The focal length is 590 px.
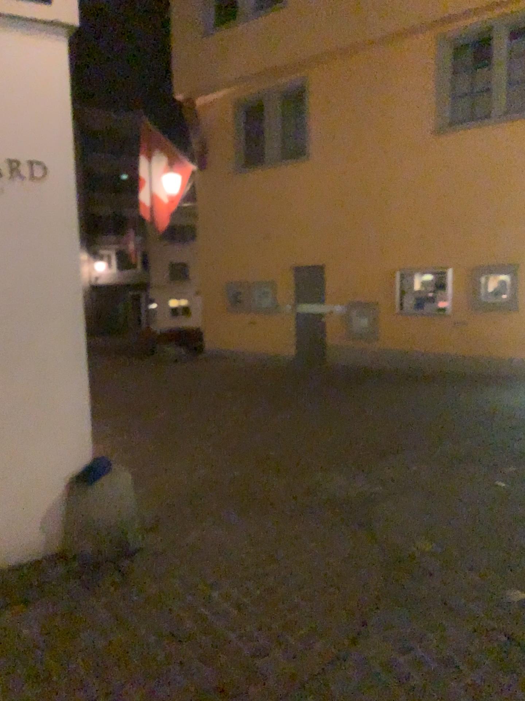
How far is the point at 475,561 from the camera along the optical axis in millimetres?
3346

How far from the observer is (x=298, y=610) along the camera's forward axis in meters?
2.90

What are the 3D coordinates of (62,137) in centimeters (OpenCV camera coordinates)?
(-113, -117, 334)

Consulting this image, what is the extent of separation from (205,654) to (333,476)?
90.7 inches

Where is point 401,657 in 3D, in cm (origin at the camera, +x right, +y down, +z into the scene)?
(60, 134, 251)

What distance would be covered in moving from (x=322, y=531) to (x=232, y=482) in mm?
1011

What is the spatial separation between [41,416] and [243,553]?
1432mm

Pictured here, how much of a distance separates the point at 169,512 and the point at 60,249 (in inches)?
73.7

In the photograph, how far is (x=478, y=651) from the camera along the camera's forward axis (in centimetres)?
254

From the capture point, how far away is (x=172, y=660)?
2520 mm

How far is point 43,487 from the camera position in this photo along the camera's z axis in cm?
348

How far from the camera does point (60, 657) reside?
2.55 metres

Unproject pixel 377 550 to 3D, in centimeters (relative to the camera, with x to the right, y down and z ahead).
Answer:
(70, 124, 353)

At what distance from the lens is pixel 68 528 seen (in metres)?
3.53

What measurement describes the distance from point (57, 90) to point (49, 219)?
72 cm

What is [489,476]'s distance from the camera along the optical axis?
4.59 m

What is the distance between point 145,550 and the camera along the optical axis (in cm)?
346
